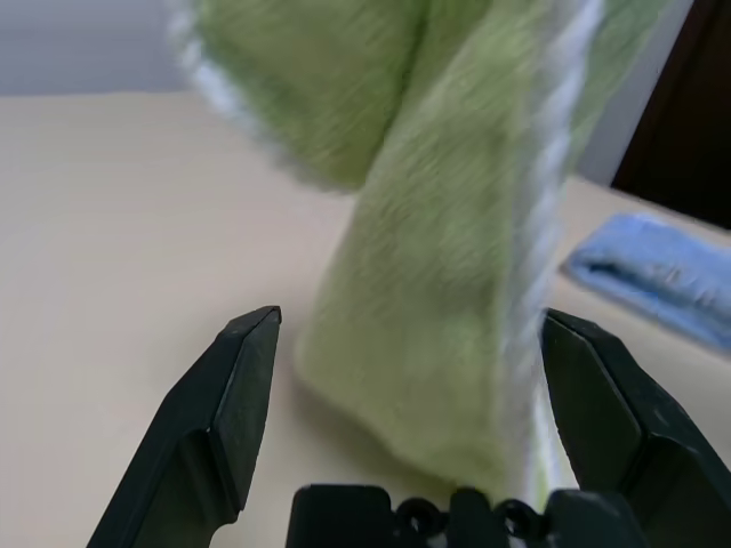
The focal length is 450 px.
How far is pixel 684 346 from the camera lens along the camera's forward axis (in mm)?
384

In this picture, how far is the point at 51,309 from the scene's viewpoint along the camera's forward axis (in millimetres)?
329

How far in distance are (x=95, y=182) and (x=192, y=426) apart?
21.93 inches

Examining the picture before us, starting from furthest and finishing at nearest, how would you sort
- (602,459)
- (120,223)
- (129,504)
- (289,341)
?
(120,223)
(289,341)
(602,459)
(129,504)

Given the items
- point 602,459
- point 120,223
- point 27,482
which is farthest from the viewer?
point 120,223

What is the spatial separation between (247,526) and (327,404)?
86 mm

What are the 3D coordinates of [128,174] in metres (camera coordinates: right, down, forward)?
(-0.297, -0.131, 0.560)

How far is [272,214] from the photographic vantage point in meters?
0.509

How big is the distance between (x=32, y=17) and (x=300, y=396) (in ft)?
3.027

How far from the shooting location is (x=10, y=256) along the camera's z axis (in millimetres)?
380

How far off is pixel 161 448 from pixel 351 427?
0.694ft

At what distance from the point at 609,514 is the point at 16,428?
11.62 inches

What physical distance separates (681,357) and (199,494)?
0.413m

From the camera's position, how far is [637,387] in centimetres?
8.2

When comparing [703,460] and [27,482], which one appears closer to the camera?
[703,460]

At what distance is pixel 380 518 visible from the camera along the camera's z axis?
0.057 metres

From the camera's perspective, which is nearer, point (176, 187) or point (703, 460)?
point (703, 460)

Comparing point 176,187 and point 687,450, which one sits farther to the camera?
point 176,187

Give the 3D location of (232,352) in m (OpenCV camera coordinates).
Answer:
(-0.028, 0.015, 0.094)

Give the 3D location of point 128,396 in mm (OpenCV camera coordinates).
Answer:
(-144, 72, 271)

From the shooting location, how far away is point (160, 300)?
0.353m

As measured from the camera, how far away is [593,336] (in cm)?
9.6

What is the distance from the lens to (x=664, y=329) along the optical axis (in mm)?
400
